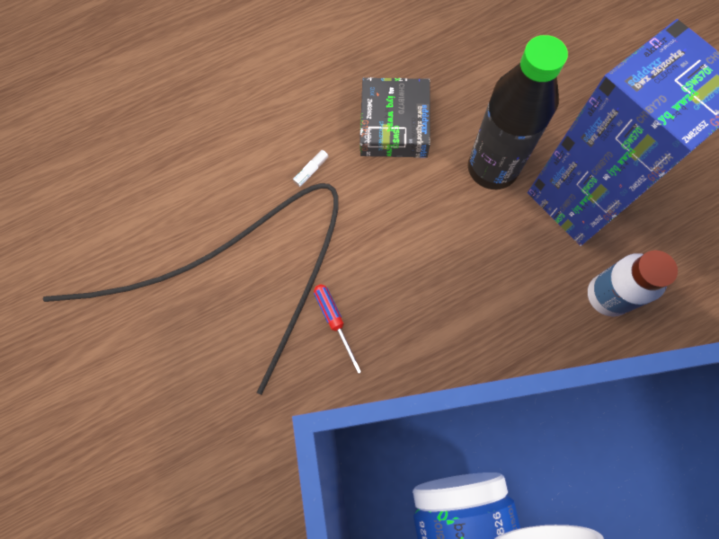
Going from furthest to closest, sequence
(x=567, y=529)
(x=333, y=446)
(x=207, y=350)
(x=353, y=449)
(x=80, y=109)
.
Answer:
(x=80, y=109), (x=207, y=350), (x=353, y=449), (x=333, y=446), (x=567, y=529)

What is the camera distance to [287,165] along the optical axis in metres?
0.54

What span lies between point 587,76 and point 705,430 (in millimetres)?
371

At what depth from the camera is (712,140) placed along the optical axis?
0.54m

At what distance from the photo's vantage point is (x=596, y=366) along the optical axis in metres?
0.31

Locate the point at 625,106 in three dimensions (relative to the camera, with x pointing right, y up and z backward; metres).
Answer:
(0.180, 0.111, -0.351)

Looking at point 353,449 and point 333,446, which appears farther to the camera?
point 353,449

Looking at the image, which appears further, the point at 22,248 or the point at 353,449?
the point at 22,248

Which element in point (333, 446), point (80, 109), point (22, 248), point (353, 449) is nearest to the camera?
point (333, 446)

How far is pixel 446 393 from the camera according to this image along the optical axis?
306mm

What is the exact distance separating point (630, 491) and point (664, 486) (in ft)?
0.10

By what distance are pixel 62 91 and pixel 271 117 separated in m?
0.24

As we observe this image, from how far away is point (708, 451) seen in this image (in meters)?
0.45

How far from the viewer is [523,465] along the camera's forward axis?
1.471 ft

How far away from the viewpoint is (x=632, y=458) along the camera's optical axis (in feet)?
1.47

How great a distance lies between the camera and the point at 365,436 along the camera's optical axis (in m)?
0.46

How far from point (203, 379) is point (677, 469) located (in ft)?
1.39

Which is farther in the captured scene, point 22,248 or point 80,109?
point 80,109

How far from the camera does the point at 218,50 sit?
58.5 centimetres

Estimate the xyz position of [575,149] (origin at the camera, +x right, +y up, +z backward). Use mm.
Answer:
(176, 97, -421)

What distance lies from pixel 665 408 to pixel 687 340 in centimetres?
6.8

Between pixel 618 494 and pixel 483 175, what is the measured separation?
308mm

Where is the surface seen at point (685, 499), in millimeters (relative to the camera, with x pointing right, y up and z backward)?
(275, -195, -437)
